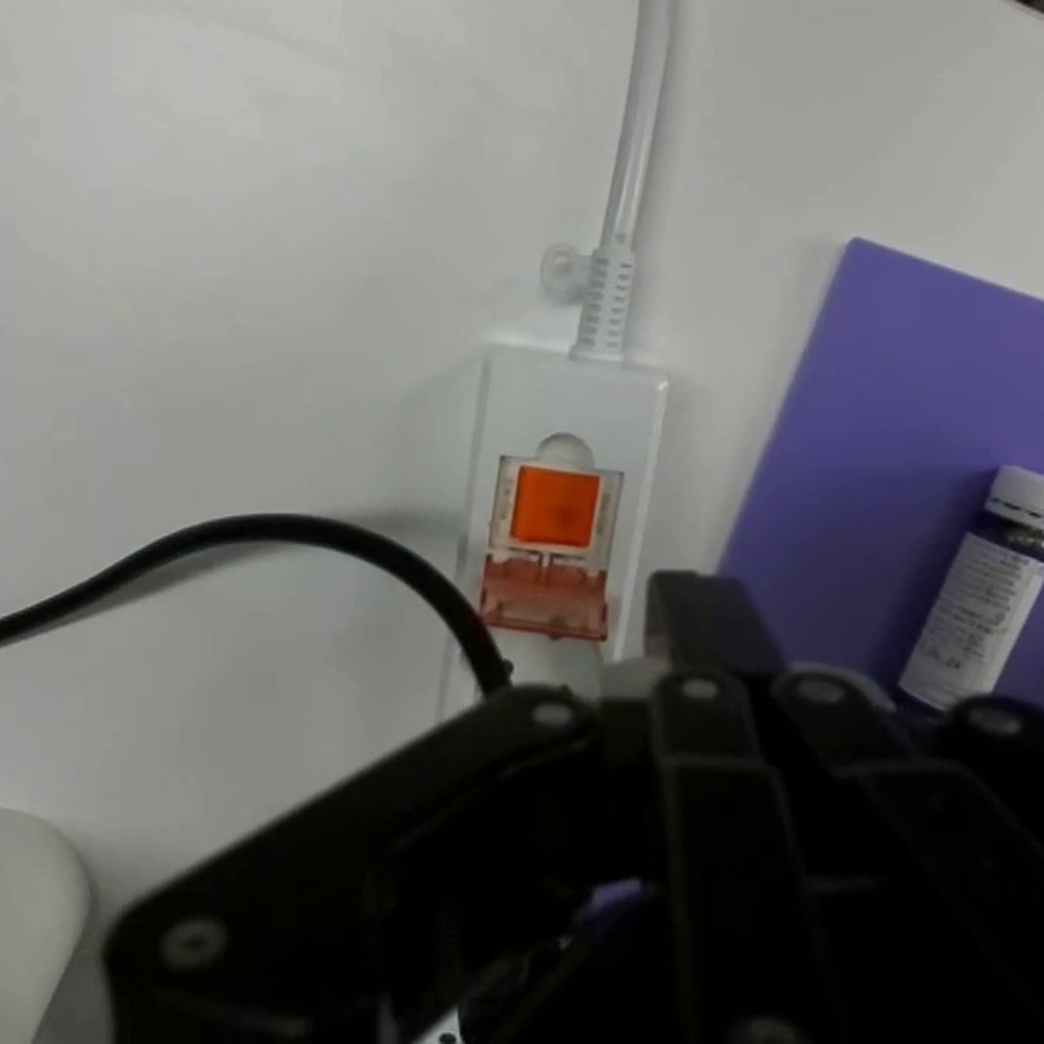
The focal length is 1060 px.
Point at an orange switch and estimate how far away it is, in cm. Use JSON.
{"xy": [558, 495], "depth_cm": 28.2}
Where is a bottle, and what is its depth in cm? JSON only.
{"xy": [1004, 556], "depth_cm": 29.9}
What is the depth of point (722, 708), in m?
0.12
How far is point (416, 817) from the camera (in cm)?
10.2
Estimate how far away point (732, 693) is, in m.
0.13
